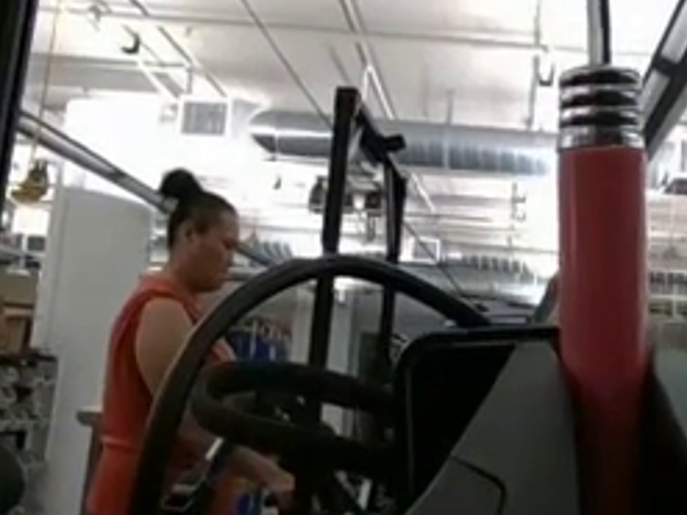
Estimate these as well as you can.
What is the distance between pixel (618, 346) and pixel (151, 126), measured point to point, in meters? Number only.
5.952
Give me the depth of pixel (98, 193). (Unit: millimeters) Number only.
6048
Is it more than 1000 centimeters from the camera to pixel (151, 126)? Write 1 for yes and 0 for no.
0
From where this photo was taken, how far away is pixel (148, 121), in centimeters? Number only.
587.0
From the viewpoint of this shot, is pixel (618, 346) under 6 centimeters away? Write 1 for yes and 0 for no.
0
